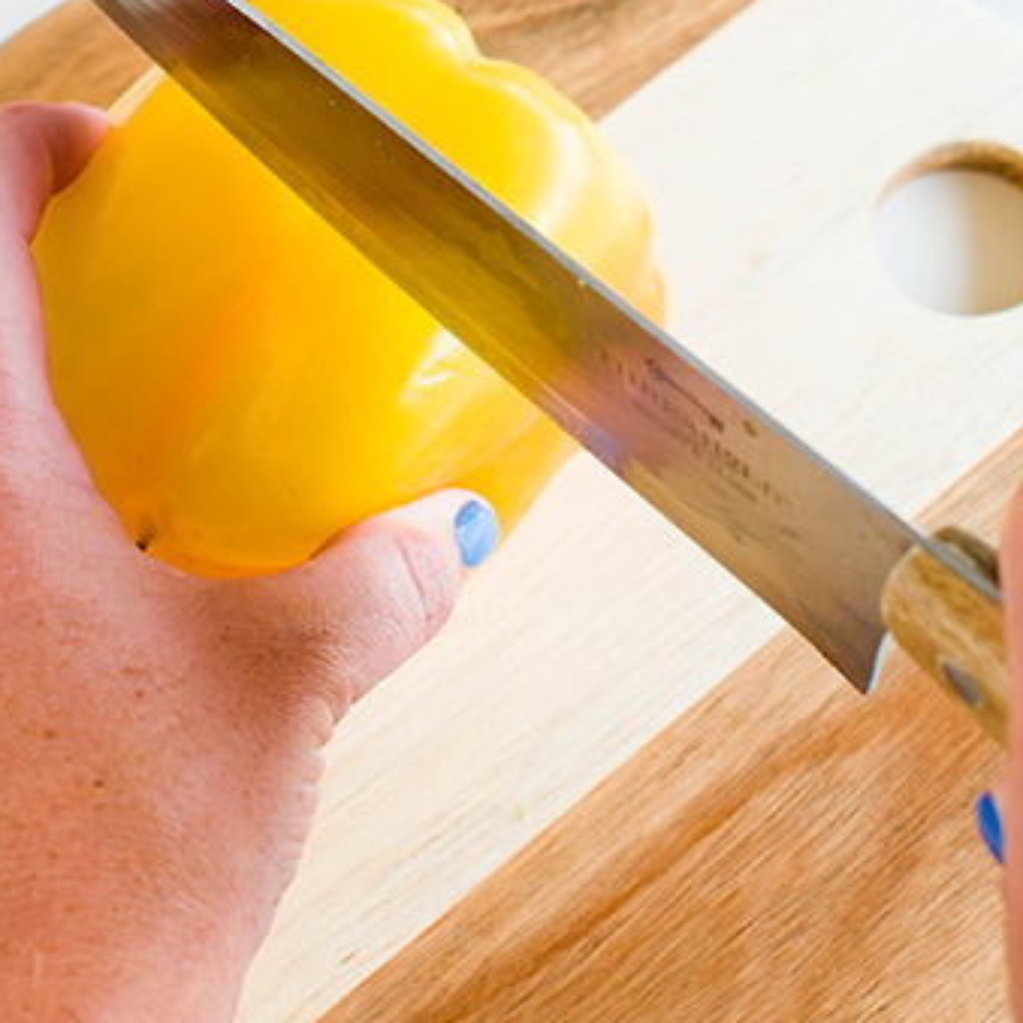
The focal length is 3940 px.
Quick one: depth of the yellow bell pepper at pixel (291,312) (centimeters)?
roughly 58.2 cm
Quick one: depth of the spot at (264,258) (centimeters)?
roughly 58.2 cm
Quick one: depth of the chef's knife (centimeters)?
roughly 54.0 cm
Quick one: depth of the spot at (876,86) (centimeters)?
roughly 64.7 cm
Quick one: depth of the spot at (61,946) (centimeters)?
roughly 49.5 cm
